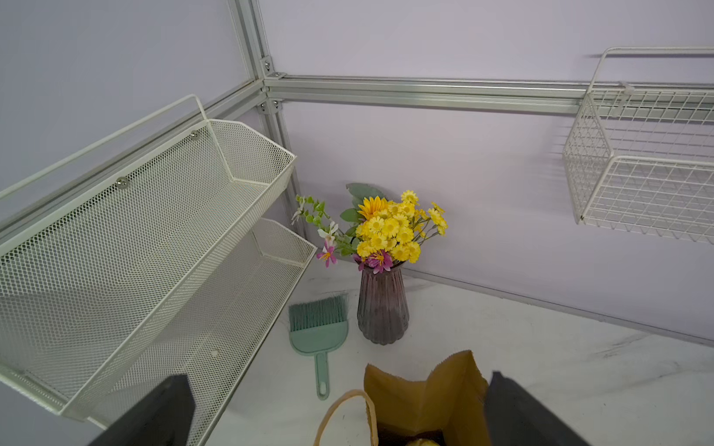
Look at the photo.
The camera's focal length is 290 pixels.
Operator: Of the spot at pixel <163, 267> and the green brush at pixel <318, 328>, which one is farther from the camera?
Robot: The green brush at pixel <318, 328> is deeper.
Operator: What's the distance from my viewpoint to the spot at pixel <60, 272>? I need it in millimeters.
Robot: 286 mm.
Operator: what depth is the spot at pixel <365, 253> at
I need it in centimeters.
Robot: It's 40.8 cm away.
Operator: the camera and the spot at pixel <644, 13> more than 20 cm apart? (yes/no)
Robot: Yes
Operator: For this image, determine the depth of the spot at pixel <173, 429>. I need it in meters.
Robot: Looks like 0.082 m.
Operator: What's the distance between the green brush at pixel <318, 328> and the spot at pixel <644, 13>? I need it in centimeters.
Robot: Just about 63.8 cm.
